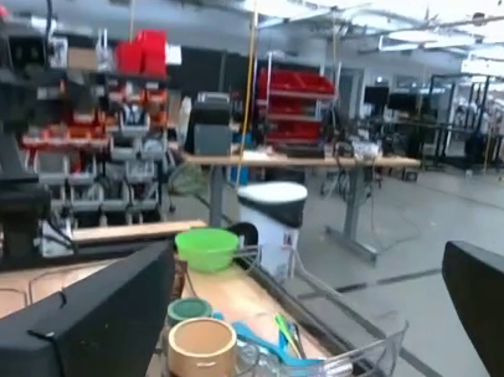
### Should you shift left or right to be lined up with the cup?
left

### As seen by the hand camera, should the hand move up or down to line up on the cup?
down

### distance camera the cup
336 mm

